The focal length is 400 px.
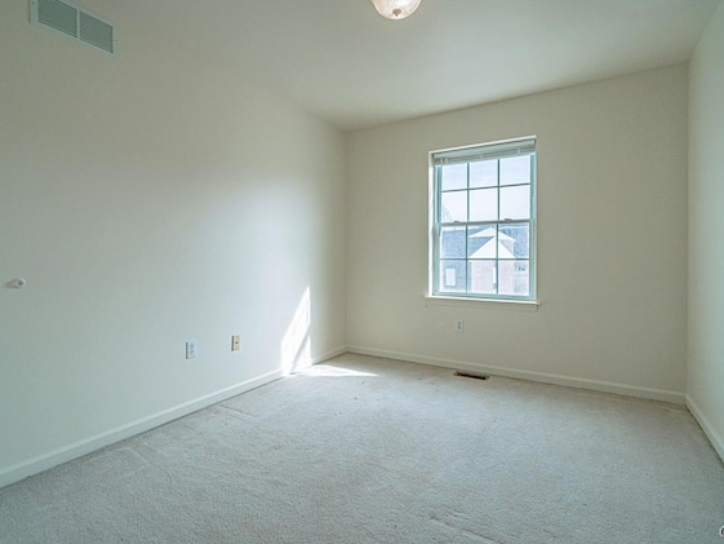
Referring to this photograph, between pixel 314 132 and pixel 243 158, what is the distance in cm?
111

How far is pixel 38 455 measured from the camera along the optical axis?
1993 mm

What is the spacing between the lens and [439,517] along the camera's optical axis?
5.58 ft

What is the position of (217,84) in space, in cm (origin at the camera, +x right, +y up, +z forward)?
(-109, 141, 296)

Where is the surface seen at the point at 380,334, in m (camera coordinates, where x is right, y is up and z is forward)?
(0.19, -0.69, 4.42)

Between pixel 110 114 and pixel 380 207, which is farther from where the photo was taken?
pixel 380 207

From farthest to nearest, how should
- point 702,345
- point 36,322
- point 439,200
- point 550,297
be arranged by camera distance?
point 439,200 > point 550,297 > point 702,345 > point 36,322

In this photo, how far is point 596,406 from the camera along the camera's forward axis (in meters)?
2.97

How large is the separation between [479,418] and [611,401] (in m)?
1.13

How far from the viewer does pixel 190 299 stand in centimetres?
278

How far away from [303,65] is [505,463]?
117 inches

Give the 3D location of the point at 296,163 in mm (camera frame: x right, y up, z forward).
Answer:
(-643, 1049, 3820)

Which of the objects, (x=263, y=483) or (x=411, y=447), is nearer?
(x=263, y=483)

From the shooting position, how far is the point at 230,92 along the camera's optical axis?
10.1ft

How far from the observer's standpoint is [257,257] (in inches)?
133

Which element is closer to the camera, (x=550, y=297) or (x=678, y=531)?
(x=678, y=531)

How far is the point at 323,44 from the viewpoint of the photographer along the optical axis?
2.68 meters

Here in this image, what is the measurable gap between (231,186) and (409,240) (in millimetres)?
1925

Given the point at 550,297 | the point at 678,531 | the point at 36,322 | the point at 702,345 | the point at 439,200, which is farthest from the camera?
the point at 439,200

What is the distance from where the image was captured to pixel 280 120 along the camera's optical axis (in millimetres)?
3607

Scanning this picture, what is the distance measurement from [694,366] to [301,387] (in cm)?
292

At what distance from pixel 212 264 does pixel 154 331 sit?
0.64m

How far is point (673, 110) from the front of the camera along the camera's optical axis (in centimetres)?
303
